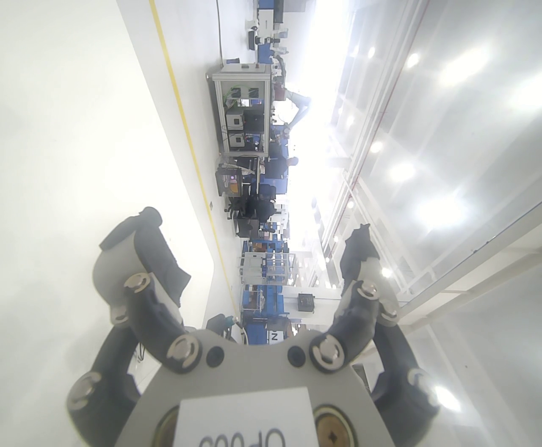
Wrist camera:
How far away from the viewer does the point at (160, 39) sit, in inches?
around 59.0 inches
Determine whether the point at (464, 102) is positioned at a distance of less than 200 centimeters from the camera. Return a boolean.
false
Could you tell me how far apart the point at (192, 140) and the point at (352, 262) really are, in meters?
around 2.430 meters
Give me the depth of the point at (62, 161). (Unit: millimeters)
around 241 millimeters
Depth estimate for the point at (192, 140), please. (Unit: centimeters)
around 217.4 centimeters
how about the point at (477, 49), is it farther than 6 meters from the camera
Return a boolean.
false
